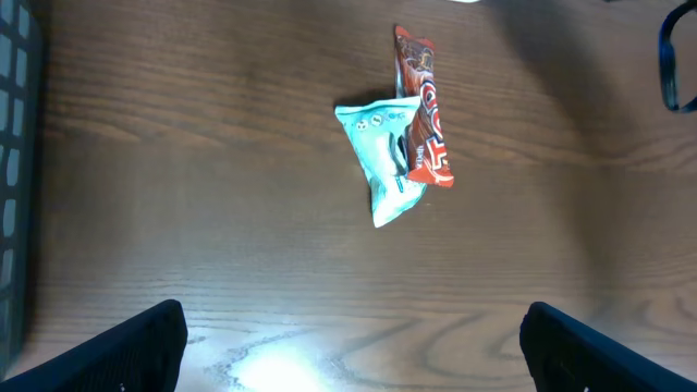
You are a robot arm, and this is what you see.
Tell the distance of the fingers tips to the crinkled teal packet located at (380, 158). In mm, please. 258 mm
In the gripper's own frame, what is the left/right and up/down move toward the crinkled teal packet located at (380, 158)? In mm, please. 28 mm to the right, 45 mm down
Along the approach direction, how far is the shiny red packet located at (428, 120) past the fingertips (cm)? 28.1 cm
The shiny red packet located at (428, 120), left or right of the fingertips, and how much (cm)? 7.7 cm to the right
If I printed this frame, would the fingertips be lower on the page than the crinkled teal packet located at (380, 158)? yes
